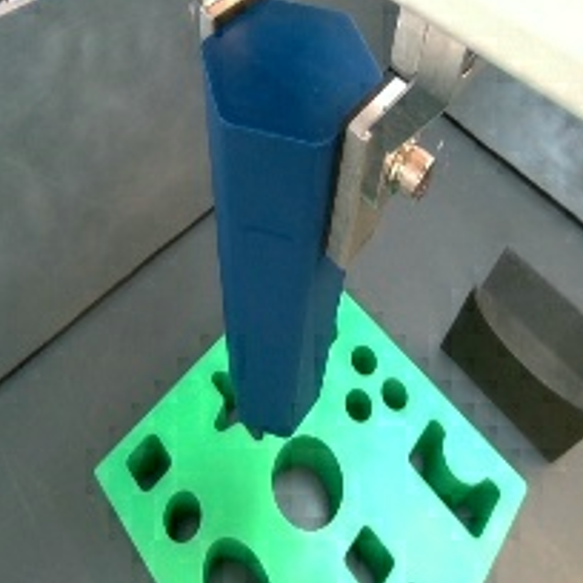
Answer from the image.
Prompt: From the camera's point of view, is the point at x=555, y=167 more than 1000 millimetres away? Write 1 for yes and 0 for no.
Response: 0

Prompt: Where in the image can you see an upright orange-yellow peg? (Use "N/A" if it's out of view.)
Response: N/A

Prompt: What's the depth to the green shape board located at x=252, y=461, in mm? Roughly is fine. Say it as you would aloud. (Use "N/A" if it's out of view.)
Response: three hundred thirty-one millimetres

